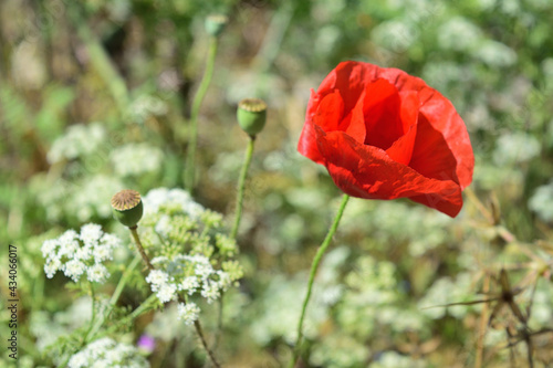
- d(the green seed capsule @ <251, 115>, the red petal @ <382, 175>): 2.4 inches
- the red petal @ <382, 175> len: 2.0 inches
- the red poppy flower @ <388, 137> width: 2.5 inches
